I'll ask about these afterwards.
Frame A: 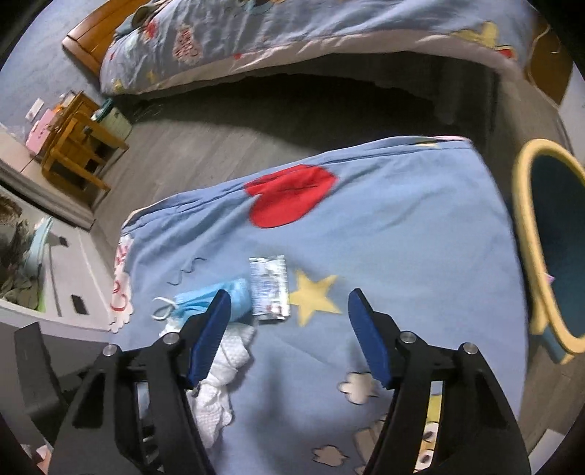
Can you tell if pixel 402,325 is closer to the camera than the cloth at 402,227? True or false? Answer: true
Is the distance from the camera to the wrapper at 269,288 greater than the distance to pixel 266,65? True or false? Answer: false
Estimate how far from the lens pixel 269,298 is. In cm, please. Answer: 19.2 cm
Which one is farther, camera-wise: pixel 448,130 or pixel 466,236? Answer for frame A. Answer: pixel 448,130
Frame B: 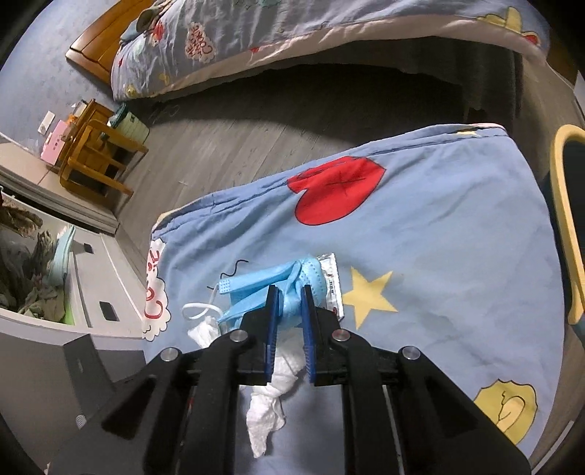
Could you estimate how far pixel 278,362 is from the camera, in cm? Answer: 15.8 cm
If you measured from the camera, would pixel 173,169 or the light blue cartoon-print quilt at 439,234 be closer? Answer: the light blue cartoon-print quilt at 439,234
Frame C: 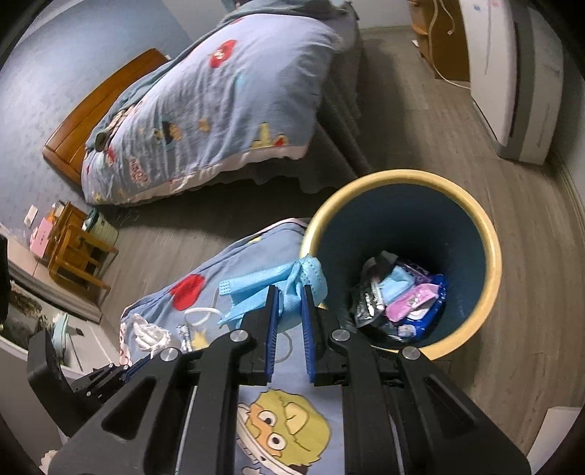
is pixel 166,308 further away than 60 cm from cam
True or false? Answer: false
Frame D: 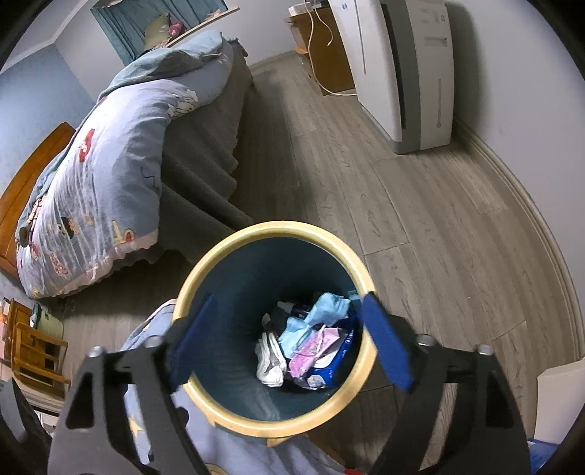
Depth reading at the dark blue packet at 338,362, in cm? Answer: 30.7 cm
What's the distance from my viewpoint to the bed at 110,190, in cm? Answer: 24.3 cm
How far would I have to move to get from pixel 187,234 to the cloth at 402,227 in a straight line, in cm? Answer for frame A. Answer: 22.7 cm
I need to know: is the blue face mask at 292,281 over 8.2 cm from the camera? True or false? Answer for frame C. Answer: true
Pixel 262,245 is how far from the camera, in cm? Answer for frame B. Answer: 22.3 cm
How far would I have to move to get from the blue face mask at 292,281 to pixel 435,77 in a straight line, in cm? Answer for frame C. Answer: 136.3 cm
